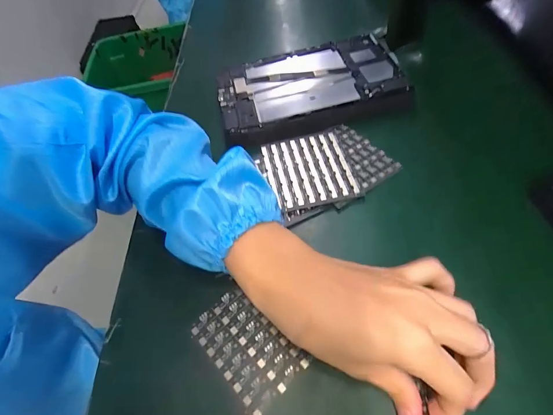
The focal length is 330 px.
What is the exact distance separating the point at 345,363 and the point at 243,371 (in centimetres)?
9.4

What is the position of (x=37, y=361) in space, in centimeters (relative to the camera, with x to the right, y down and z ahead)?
(-19.4, 12.5, 26.4)

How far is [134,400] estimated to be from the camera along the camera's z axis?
0.262 m

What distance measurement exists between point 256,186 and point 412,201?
0.581ft

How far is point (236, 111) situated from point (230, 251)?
241mm

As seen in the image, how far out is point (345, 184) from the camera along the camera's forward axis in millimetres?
353

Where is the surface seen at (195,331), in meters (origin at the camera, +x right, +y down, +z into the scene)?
(-0.072, 0.109, 0.285)

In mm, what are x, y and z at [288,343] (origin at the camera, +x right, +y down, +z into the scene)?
(10, 113, 270)

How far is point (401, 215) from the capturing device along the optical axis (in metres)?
0.345

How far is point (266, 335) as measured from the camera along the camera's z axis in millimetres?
276

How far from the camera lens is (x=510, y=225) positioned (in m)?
0.310

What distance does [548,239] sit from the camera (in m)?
0.293

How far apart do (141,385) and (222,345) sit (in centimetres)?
7.3

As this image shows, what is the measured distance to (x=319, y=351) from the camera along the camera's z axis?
0.691 ft

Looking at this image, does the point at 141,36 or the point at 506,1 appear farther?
the point at 141,36

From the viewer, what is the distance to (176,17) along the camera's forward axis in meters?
1.261

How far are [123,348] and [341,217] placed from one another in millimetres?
240

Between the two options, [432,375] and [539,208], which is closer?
[432,375]

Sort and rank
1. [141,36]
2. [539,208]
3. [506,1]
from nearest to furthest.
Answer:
1. [539,208]
2. [506,1]
3. [141,36]

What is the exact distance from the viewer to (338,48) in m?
0.469

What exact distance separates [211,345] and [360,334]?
5.59 inches

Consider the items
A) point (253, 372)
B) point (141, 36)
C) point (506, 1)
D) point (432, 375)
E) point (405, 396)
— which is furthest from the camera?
point (141, 36)

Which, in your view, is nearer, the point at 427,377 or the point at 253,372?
the point at 427,377
